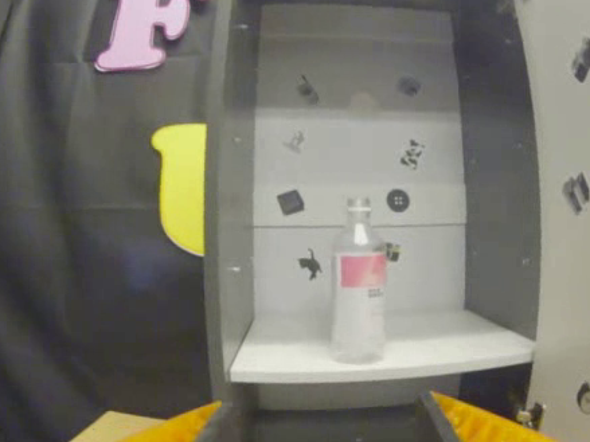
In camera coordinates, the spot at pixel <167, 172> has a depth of 92cm.
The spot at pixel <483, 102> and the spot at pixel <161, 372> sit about 92cm from each other.
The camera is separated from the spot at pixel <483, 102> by 62cm.
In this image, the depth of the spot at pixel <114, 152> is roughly 94cm.
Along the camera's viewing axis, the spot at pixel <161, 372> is 92cm out.
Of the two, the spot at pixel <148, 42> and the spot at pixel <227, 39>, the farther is the spot at pixel <148, 42>.
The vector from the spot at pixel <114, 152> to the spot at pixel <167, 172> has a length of 15cm.
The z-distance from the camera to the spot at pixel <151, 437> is 12cm.
